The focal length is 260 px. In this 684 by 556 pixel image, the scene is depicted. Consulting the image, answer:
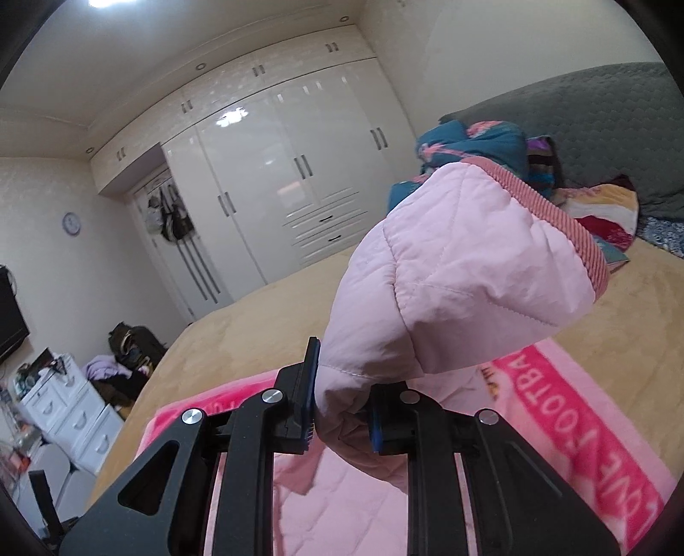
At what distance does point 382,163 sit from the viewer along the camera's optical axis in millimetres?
2377

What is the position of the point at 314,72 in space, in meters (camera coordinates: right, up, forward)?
(-0.251, 2.059, 1.975)

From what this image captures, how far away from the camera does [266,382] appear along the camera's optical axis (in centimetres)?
63.7

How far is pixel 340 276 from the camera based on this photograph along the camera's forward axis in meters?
1.221

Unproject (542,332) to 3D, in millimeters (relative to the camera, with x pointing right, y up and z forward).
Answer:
(83, -21, 82)

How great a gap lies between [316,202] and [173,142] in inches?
64.28

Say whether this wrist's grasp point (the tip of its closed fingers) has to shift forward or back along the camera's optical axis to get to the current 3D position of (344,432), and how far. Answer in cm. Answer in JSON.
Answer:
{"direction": "back", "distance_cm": 4.6}

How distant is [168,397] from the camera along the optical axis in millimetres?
760

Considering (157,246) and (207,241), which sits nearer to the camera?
(207,241)

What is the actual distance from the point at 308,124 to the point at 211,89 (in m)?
1.114

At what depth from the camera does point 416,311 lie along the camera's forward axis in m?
0.083

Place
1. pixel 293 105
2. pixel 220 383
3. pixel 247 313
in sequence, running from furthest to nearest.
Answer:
pixel 293 105
pixel 247 313
pixel 220 383

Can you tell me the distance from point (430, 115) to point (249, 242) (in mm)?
2077

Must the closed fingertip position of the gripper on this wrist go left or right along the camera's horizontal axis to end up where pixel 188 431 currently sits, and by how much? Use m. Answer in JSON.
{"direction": "left", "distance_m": 0.043}

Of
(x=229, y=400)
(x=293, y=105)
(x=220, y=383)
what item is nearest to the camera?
(x=229, y=400)

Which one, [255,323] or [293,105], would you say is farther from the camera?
[293,105]

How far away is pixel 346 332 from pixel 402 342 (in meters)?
0.020

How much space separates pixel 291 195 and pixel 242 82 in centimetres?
132.7

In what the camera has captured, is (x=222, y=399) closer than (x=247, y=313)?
Yes

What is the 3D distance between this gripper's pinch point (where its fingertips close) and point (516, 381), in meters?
0.384

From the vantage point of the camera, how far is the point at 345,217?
249.0cm

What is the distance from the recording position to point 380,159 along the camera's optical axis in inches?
92.99

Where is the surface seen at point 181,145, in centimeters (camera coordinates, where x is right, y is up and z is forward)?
(-154.5, 132.8, 197.3)

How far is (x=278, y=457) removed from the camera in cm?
38.4

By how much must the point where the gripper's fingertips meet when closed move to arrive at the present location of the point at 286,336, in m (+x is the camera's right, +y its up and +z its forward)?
(-0.189, -0.155, 0.765)

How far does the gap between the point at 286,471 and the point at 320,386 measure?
15.08 inches

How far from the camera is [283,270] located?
253.3 cm
